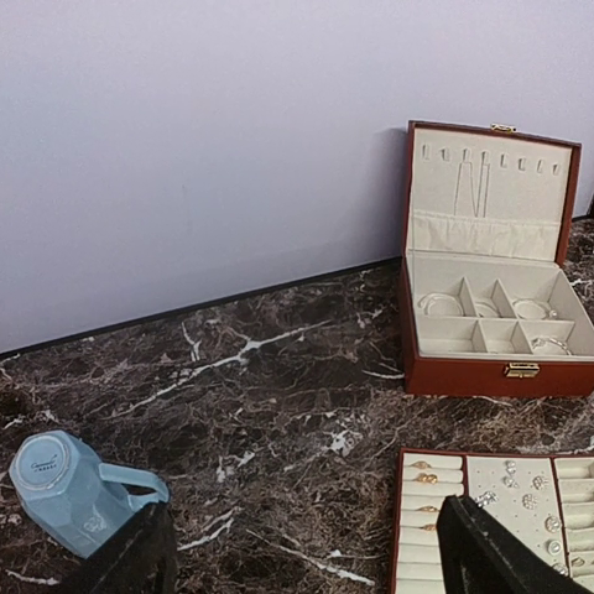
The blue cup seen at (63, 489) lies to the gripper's left.
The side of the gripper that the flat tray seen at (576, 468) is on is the right.
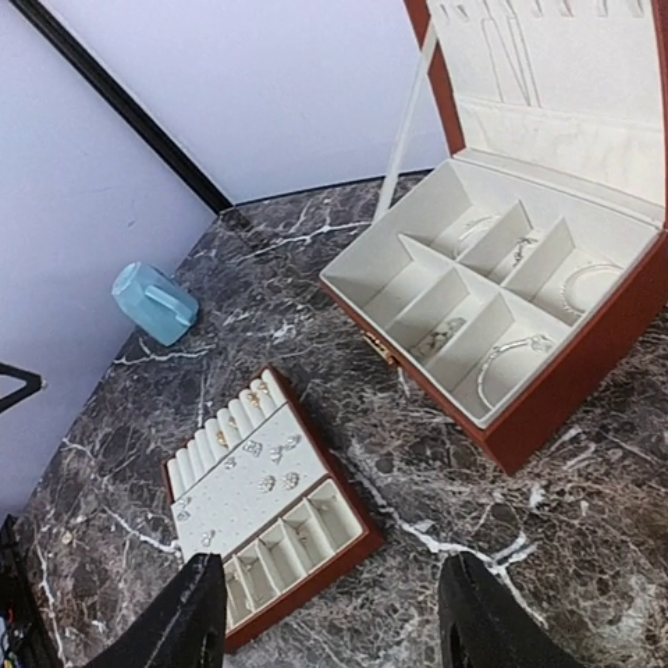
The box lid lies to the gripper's right.
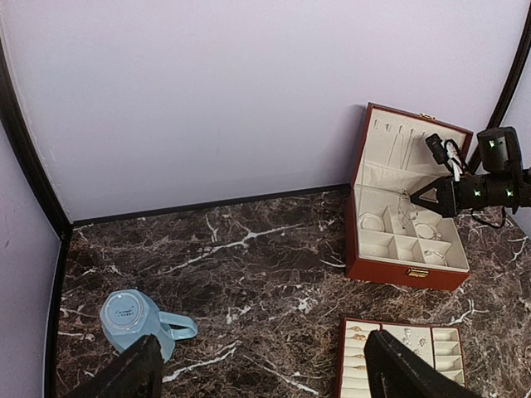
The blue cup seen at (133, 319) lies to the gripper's left.
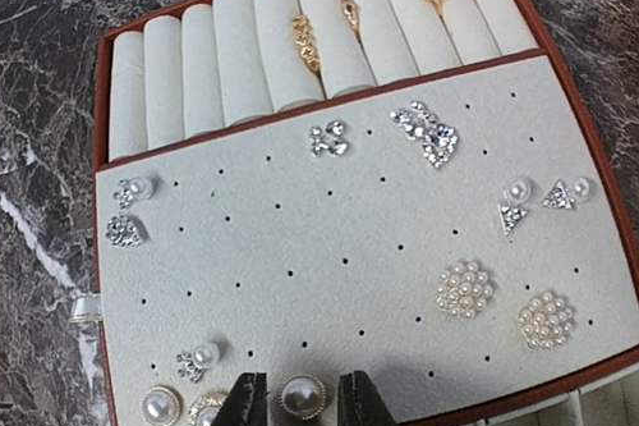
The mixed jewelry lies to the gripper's right.
